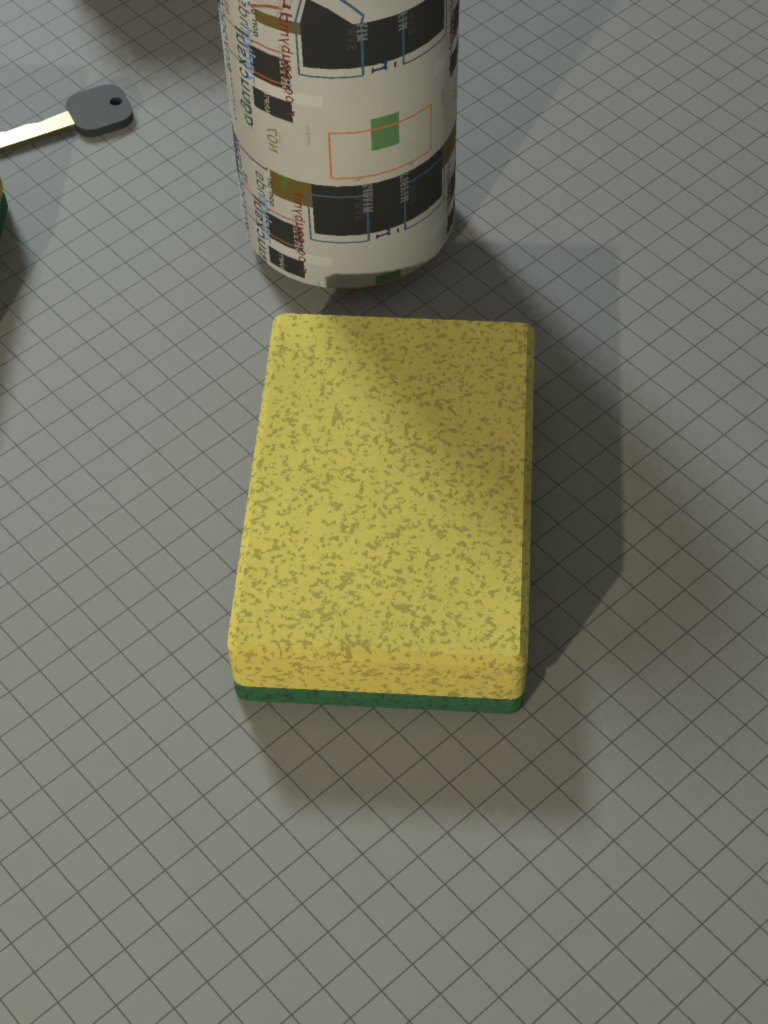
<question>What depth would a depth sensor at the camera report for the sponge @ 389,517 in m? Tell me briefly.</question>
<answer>0.415 m or so.</answer>
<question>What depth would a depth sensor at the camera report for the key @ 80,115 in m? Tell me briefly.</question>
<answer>0.536 m or so.</answer>
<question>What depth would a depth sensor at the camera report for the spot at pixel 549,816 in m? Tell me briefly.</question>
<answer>0.394 m or so.</answer>
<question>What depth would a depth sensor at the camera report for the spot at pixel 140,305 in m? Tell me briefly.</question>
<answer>0.492 m or so.</answer>
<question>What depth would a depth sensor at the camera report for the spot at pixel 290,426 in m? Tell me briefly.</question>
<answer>0.433 m or so.</answer>
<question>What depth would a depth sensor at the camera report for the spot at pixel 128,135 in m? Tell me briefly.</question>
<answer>0.535 m or so.</answer>
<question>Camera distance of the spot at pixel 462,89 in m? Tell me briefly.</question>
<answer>It's about 0.546 m away.</answer>
